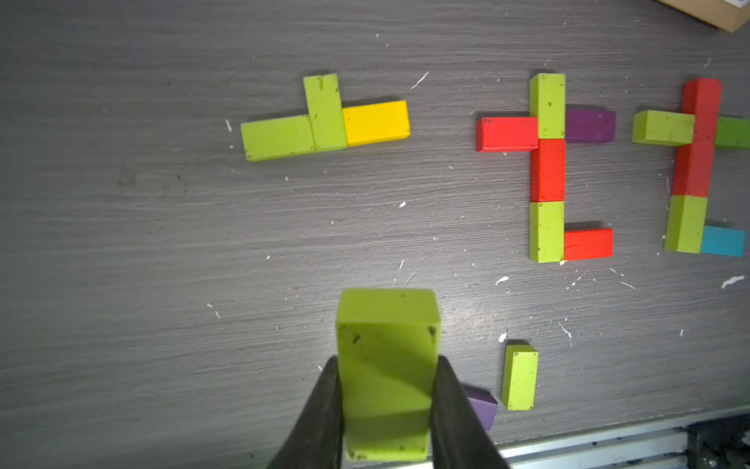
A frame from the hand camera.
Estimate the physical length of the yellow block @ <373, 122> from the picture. about 5.9 cm
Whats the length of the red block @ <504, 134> about 6.1 cm
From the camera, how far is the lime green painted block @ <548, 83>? about 25.7 cm
